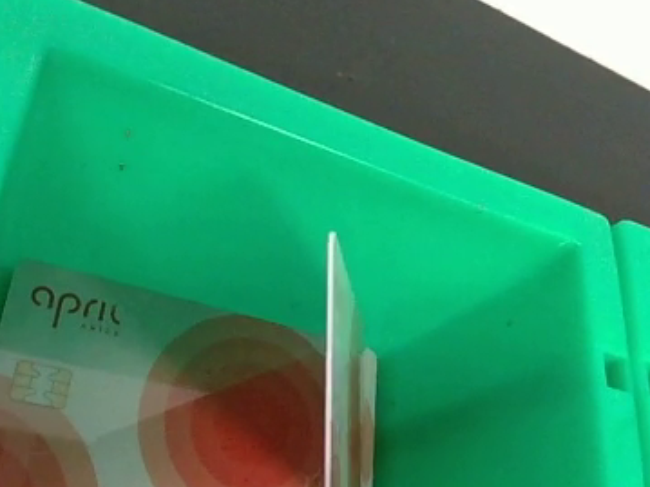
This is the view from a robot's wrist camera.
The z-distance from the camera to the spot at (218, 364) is 16.6 cm.
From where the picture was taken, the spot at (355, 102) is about 23.9 cm away.
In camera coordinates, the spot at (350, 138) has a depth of 12.5 cm.
